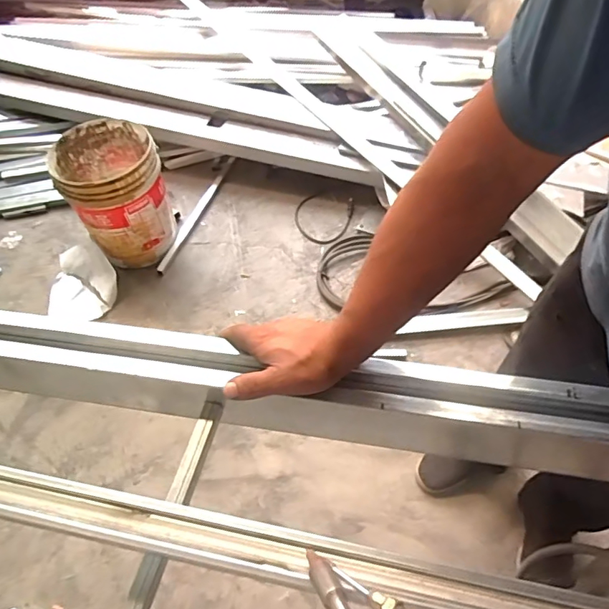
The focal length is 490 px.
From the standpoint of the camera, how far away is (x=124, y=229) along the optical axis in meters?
1.571

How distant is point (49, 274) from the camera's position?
1.770 meters

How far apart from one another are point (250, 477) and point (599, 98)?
117.6 centimetres

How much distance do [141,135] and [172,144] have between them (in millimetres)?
402

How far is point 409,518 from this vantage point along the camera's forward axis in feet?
3.877

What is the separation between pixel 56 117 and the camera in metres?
2.152

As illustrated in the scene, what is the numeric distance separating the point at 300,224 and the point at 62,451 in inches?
41.54

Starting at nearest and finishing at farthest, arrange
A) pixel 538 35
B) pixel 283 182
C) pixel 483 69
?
pixel 538 35 < pixel 283 182 < pixel 483 69

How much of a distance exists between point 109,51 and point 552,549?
8.322 ft

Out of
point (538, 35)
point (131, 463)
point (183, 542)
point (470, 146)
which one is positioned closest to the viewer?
point (538, 35)

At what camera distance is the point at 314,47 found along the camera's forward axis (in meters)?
2.175

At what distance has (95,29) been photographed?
242.6 cm

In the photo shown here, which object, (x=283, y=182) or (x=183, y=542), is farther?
(x=283, y=182)

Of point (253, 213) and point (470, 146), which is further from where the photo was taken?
point (253, 213)

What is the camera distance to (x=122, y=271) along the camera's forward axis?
1.701m

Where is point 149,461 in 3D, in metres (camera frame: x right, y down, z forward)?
(-0.413, 0.419, 1.314)

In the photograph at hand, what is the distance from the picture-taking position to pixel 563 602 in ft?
1.232

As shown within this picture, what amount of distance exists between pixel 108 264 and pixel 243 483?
878 mm

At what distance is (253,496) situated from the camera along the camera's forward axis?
1.231 metres

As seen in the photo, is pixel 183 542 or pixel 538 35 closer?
pixel 538 35

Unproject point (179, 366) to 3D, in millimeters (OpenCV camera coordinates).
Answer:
(-139, 69, 547)

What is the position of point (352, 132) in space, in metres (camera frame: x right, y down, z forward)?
(0.196, -0.710, 2.029)

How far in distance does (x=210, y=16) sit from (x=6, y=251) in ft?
4.917
